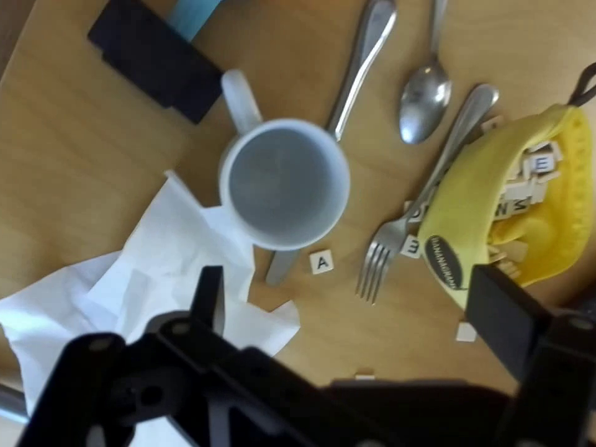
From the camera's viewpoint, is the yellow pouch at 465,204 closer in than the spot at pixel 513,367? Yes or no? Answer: no
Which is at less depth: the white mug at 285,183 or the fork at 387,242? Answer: It looks like the white mug is nearer.
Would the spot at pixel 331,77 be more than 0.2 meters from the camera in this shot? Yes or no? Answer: yes
